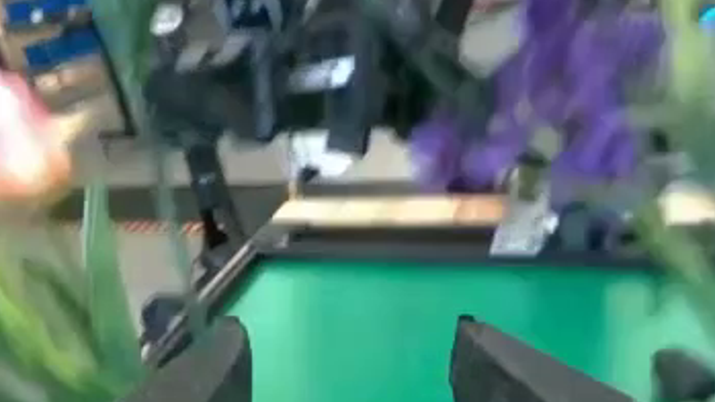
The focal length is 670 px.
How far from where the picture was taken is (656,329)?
585mm

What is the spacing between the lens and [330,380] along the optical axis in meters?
0.584

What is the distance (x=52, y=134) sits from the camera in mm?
229

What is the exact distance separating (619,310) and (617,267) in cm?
7.6

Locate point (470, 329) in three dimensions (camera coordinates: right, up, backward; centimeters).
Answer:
(1.7, -2.0, -10.4)

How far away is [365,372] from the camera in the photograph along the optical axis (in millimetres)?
590

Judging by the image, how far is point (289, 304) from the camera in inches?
28.10

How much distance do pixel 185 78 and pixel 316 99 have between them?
7.5 centimetres

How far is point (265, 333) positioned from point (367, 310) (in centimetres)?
10.8

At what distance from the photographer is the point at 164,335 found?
67.2cm

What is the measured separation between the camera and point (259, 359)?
0.630 meters

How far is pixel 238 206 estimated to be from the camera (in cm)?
291.3

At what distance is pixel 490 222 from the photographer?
0.782 meters

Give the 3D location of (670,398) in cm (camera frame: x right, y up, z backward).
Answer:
(22.2, -14.2, -48.8)

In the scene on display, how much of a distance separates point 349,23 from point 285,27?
1.72 inches

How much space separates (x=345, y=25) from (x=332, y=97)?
0.135 feet

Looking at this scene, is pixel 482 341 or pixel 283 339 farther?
pixel 283 339

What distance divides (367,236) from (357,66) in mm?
454

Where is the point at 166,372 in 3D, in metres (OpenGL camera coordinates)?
(-0.024, -0.022, -0.082)
